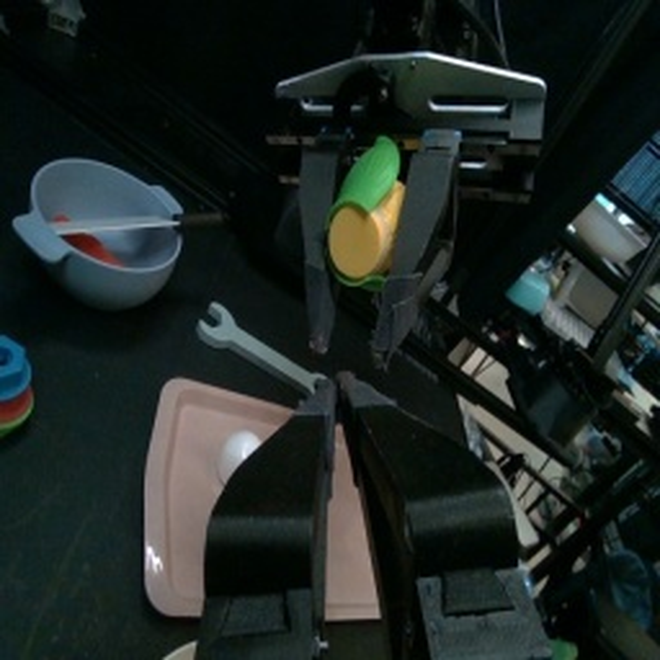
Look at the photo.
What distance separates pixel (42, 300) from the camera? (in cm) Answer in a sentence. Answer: The range from the camera to pixel (42, 300) is 33.7 cm.
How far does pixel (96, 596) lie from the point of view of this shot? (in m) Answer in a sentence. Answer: Along the camera's viewing axis, pixel (96, 596) is 0.245 m out.
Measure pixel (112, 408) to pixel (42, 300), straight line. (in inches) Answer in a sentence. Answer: Pixel (42, 300) lies at a distance from pixel (112, 408) of about 3.8 in.
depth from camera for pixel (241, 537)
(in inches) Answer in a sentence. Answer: Along the camera's viewing axis, pixel (241, 537) is 2.8 in out.
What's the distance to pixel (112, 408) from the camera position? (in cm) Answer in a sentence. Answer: The z-distance from the camera to pixel (112, 408) is 31.9 cm.
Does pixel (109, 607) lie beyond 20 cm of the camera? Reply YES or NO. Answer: YES
